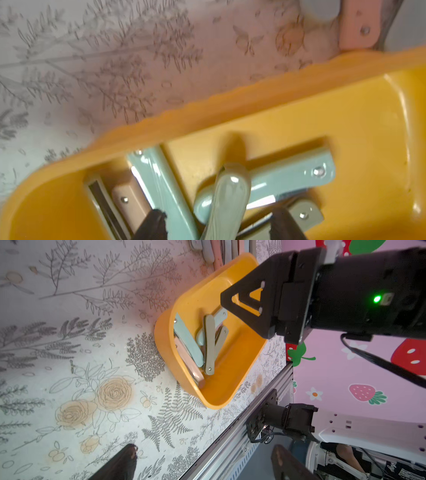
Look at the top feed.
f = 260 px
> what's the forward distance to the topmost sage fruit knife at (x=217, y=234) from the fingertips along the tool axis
around 1.9 inches
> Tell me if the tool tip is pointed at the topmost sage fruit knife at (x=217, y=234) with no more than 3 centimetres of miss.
no
